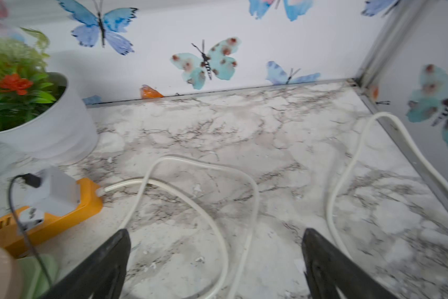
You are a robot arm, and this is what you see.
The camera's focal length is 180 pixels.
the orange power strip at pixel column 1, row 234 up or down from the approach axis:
down
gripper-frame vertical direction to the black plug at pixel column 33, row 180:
down
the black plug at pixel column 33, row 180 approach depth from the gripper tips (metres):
0.104
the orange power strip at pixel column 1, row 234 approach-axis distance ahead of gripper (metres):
0.095
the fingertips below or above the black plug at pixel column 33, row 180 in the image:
below
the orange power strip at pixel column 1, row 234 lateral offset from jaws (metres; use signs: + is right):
-0.284
